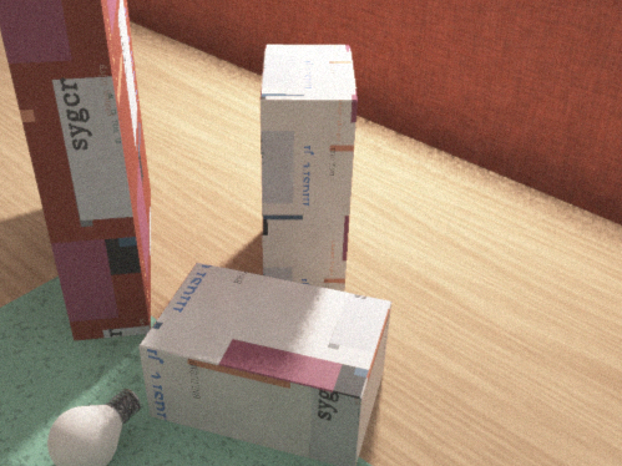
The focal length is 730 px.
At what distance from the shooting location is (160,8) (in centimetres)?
103.1

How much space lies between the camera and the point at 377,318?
437 millimetres

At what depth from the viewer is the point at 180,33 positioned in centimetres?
102.2

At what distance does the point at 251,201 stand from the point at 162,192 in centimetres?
8.3

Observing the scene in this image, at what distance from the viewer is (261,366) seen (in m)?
0.401

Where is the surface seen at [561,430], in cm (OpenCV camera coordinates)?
(15.4, 12.2, 45.0)

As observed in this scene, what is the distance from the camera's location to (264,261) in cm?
53.0

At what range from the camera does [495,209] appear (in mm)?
653

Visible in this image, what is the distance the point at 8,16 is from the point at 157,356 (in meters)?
0.199

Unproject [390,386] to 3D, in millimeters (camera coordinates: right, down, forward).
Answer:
(52, 101, 476)

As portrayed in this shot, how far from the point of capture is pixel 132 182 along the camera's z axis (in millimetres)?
472

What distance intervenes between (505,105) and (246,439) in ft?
1.418

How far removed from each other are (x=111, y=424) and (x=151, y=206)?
0.275 m

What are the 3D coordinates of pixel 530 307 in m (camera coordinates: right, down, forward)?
(0.163, 0.055, 0.545)

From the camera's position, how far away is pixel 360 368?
0.403 metres

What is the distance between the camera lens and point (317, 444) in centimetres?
41.6
